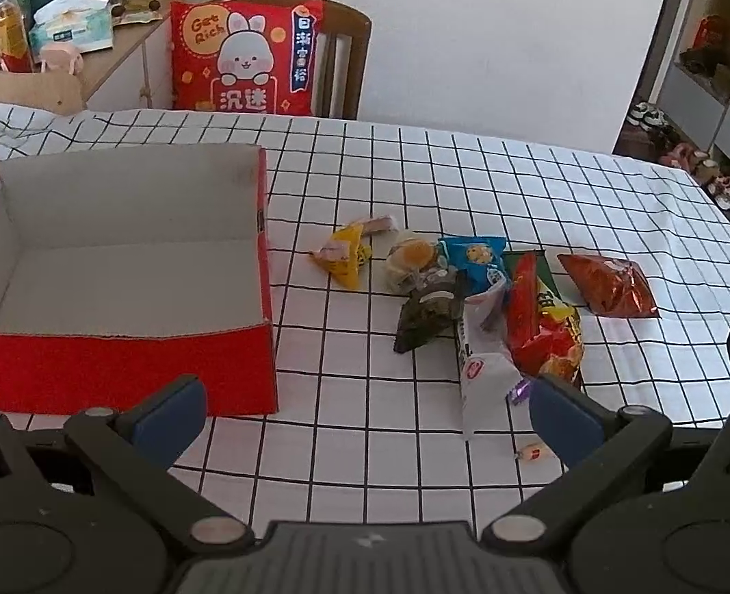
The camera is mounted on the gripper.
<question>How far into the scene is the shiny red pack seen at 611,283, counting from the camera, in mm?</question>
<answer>444 millimetres.</answer>
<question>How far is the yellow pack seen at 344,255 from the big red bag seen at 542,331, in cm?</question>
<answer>18.9 centimetres.</answer>
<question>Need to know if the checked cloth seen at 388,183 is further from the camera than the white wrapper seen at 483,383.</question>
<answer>Yes.</answer>
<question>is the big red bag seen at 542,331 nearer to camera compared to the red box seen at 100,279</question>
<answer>Yes.</answer>
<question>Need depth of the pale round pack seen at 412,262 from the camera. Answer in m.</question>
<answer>0.460 metres.</answer>
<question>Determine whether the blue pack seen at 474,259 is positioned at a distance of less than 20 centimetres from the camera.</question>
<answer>No.</answer>
